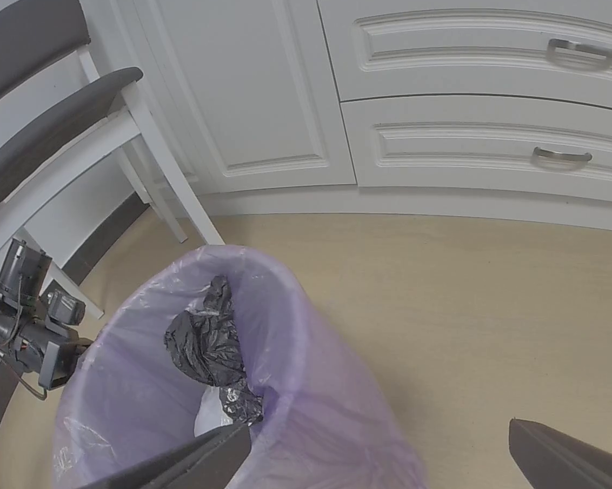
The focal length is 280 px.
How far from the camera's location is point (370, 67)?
0.429 metres

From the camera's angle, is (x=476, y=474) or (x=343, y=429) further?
(x=476, y=474)

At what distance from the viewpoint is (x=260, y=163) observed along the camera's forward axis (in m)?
0.676

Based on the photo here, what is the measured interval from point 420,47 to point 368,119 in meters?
0.157

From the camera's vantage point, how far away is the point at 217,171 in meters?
0.745

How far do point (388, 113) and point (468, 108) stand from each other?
13.8cm

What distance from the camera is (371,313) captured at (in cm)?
44.6

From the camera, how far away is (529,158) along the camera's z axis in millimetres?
393

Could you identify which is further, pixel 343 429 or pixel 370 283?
pixel 370 283

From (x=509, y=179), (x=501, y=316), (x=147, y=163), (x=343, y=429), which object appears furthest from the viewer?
(x=147, y=163)

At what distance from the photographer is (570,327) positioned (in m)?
0.289

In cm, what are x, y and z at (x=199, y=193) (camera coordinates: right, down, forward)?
(-31.6, -15.3, 83.9)

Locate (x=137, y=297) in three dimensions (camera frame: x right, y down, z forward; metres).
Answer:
(-0.174, 0.048, 0.271)

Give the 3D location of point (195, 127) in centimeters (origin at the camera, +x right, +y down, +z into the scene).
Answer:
(-27.5, -28.5, 67.2)

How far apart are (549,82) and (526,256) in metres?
0.308

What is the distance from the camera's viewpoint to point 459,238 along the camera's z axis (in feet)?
1.665

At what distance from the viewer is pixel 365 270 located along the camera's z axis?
525 mm

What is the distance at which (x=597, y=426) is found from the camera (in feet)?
0.588

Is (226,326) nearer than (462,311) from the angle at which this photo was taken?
Yes

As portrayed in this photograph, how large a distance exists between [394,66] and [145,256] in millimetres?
863

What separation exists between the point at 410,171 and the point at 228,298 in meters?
0.421

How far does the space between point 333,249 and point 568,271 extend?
1.538 ft

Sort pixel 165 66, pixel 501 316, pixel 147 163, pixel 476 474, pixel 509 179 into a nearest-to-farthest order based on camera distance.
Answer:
pixel 476 474 → pixel 501 316 → pixel 509 179 → pixel 165 66 → pixel 147 163
